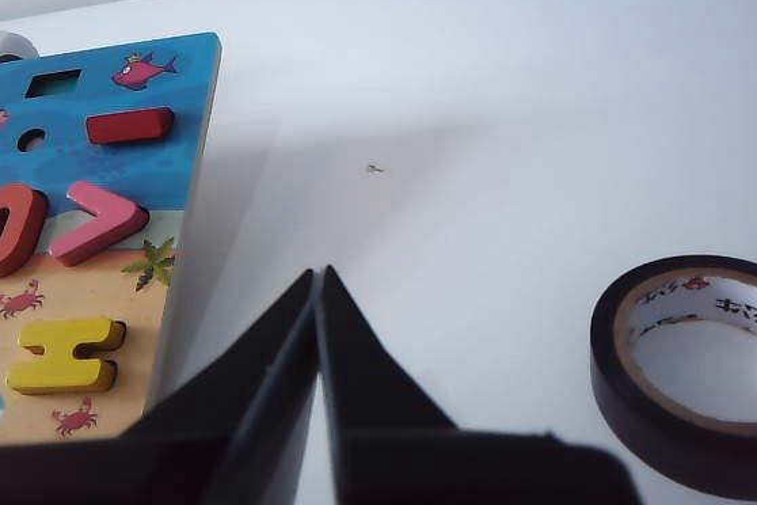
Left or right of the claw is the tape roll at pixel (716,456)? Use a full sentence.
With respect to the fingers, the tape roll at pixel (716,456) is located on the right.

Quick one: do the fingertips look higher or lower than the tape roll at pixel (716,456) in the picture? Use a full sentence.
In the picture, the fingertips appear higher than the tape roll at pixel (716,456).

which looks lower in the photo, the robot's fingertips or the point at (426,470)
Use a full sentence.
In the photo, the point at (426,470) appears lower than the robot's fingertips.

